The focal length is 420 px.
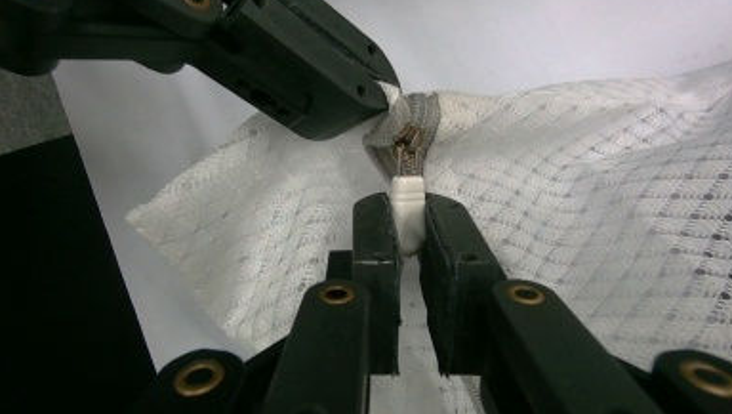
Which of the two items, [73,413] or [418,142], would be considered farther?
[73,413]

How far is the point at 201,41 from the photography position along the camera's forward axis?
0.07m

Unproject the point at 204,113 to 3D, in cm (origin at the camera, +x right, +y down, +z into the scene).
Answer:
(-6.0, -3.5, 15.5)

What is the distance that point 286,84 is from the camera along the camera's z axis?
0.278 ft

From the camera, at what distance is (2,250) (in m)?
0.13

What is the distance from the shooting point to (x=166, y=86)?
6.19 inches

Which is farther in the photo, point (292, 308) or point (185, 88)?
point (185, 88)

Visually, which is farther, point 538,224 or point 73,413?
point 538,224

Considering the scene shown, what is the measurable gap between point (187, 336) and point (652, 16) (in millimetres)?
251

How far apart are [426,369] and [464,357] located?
5.4 cm

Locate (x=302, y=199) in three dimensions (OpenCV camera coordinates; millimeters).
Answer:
(-19, -2, 124)

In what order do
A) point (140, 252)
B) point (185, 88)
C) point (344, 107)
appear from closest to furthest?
point (344, 107) < point (140, 252) < point (185, 88)

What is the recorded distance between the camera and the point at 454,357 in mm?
73

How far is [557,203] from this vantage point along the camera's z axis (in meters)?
0.16

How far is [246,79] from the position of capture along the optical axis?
0.08 metres

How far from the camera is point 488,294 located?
68mm

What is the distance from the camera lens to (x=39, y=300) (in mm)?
128

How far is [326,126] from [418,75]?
0.09 meters

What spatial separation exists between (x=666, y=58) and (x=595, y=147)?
0.08m

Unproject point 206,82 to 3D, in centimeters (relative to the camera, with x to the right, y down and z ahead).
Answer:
(-6.2, -4.8, 16.0)

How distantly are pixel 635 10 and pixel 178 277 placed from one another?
0.785 ft

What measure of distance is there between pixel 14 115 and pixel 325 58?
108.3cm

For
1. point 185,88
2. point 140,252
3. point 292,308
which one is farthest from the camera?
point 185,88
